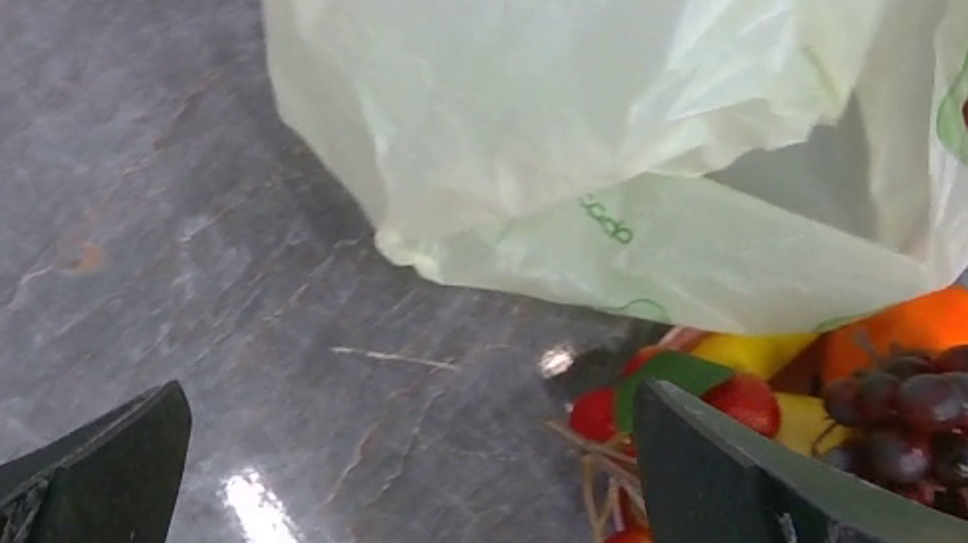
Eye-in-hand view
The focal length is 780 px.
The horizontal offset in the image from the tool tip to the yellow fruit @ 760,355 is 17.6 centimetres to the right.
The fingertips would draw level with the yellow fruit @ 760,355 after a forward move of 15.0 centimetres.
